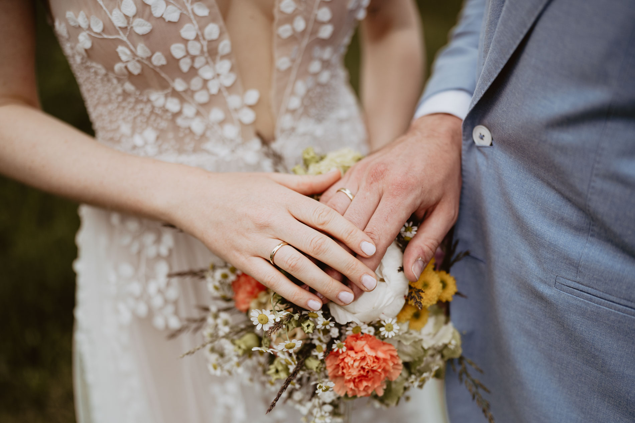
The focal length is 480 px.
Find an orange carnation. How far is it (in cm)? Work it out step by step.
Pixel: (363, 366)
Opposite edges: (328, 376), (398, 356)
Size in the image = sqrt((398 - 328)^2 + (376 - 356)^2) = 73 px
True size: about 6.2 cm
Depth = focal length * true size / size in the image = 480 * 6.2 / 73 = 40.8 cm
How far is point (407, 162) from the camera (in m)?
0.44
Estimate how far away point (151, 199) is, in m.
0.47
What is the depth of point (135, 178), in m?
0.48
